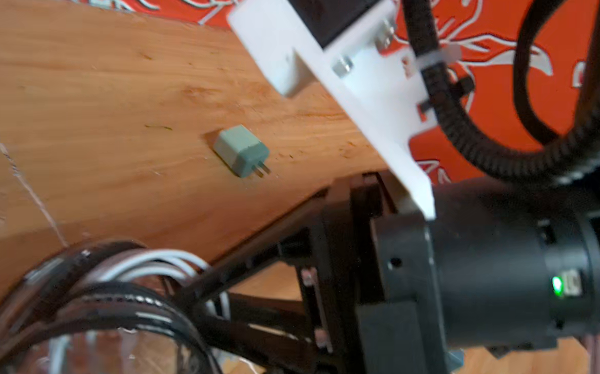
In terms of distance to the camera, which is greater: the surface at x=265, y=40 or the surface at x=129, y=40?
Looks like the surface at x=129, y=40.

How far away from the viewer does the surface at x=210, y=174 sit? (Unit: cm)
Its depth is about 34.9 centimeters.

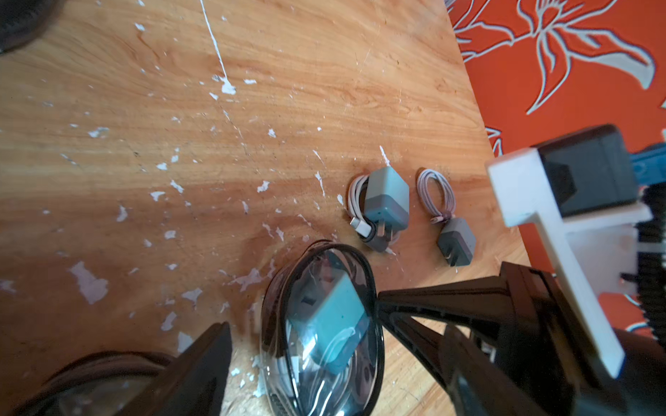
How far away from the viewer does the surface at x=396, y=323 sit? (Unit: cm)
Its depth is about 15.8 centimeters.

